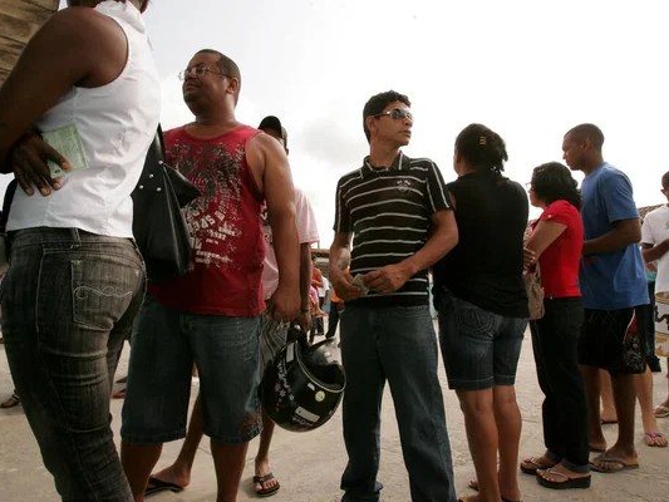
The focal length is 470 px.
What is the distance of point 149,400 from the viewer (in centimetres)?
187

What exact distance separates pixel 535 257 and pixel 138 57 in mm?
2273

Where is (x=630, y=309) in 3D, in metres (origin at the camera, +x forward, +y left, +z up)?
(2.99, -1.92, -0.38)

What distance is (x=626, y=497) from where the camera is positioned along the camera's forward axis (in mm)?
2426

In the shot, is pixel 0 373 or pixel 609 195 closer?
pixel 609 195

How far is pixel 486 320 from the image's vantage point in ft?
7.28

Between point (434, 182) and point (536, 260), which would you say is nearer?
point (434, 182)

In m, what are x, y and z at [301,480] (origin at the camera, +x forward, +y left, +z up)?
(2.61, 0.18, -1.28)

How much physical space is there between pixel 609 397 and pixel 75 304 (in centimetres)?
437

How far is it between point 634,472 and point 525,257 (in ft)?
4.78

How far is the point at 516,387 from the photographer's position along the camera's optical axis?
4825 mm

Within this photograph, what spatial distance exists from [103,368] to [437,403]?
1.39 metres

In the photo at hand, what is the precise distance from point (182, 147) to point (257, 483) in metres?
1.77

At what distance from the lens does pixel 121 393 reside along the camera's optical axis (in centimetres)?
433

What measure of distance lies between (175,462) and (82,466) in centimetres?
169

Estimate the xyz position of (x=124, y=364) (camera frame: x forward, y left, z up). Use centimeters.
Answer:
(611, 274, -148)

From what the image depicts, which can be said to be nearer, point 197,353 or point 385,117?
point 197,353

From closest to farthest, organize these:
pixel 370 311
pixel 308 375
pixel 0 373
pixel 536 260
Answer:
pixel 308 375 → pixel 370 311 → pixel 536 260 → pixel 0 373

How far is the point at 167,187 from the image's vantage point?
152 centimetres

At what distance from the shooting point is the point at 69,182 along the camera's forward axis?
1.14 m

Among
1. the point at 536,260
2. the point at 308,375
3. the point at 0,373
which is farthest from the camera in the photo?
the point at 0,373

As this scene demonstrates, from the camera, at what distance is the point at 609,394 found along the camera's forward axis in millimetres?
4056

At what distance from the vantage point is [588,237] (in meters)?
3.25
